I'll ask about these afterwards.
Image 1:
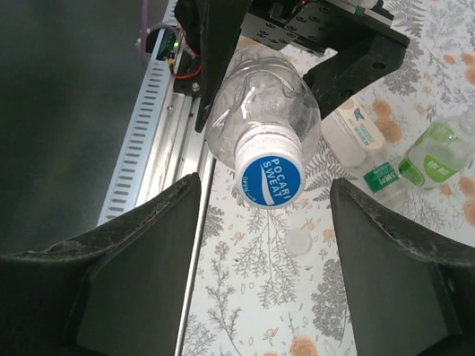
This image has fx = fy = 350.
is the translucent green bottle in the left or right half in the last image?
Right

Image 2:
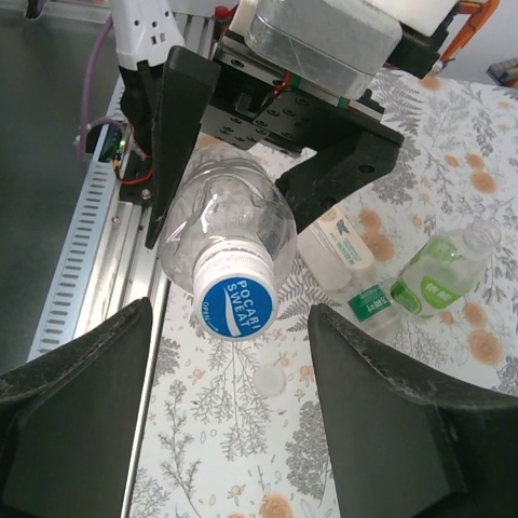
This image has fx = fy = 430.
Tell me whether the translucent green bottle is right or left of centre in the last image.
Right

